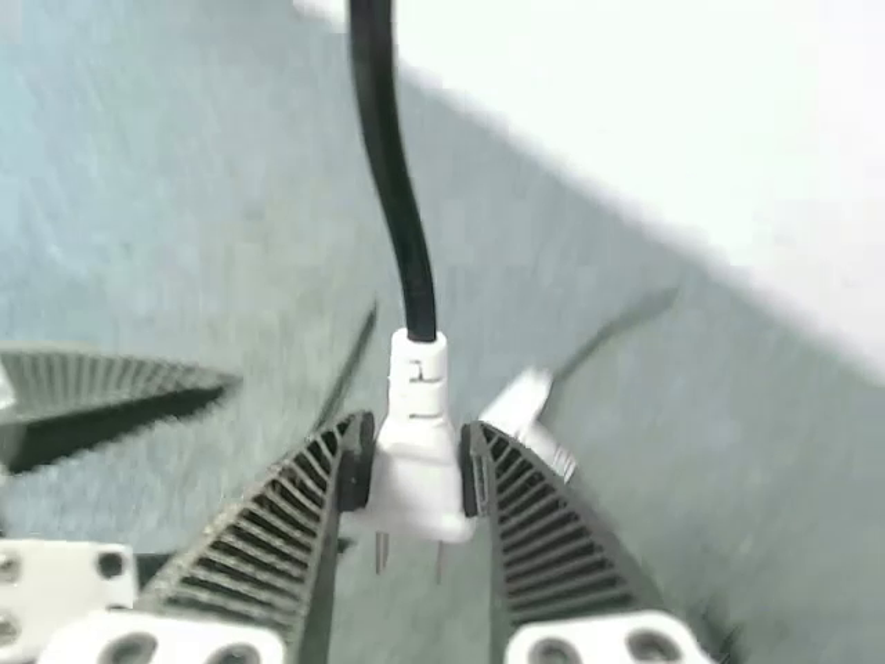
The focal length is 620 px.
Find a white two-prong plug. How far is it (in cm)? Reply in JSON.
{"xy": [416, 490], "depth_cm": 12.4}
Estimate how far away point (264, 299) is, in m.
0.405
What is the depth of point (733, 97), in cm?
37.3
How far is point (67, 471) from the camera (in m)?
0.351
